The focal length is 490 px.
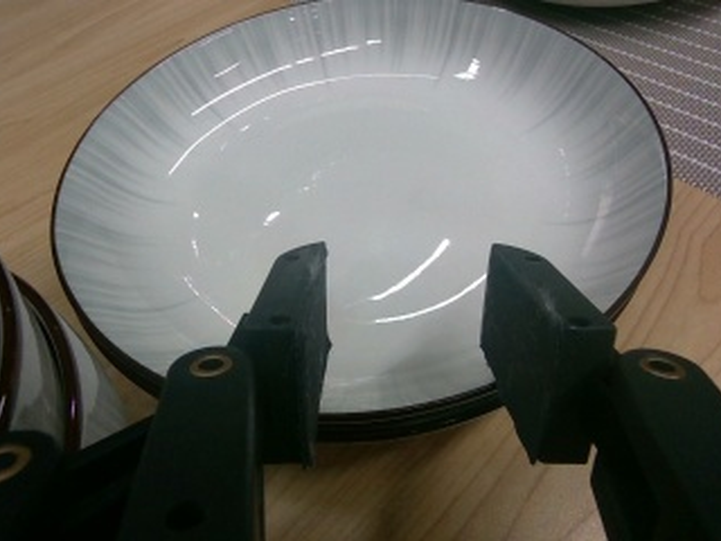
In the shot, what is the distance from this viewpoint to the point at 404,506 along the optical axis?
123mm

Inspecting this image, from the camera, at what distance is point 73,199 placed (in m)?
0.15

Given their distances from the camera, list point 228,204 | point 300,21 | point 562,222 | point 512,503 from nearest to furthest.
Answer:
point 512,503 → point 562,222 → point 228,204 → point 300,21

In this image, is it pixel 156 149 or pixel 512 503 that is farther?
pixel 156 149

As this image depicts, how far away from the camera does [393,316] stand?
147 millimetres

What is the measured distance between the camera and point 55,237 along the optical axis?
134 mm

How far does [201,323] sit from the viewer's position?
5.52 inches

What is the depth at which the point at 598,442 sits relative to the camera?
0.237 feet

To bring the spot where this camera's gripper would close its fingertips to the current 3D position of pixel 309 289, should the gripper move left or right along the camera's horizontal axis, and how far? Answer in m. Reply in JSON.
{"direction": "left", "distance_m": 0.019}

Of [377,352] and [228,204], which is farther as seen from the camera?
[228,204]

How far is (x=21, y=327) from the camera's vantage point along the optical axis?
7.1 centimetres

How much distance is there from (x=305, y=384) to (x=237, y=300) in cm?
7.9

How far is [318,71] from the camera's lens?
206mm

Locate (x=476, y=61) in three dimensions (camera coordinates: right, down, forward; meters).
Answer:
(0.046, -0.082, 0.193)

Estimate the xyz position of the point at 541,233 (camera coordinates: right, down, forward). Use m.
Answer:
(0.057, -0.012, 0.154)

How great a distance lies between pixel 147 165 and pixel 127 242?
0.04 meters

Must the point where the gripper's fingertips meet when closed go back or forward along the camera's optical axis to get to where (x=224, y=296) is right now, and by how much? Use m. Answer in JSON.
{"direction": "forward", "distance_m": 0.037}

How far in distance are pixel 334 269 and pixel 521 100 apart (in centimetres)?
9.6

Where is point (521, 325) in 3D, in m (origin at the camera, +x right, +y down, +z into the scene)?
(0.027, 0.009, 0.083)

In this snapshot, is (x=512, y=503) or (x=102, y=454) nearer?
(x=102, y=454)

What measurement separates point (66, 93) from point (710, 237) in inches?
11.79

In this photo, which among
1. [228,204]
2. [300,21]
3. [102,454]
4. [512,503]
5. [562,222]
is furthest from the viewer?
[300,21]

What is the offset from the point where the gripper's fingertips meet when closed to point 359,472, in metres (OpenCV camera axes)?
(-0.010, 0.045, 0.015)

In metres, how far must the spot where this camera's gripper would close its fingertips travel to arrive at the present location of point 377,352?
0.03

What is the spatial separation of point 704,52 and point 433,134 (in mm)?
143

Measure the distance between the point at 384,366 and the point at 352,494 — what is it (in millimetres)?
35

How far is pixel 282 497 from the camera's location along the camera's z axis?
0.13 meters
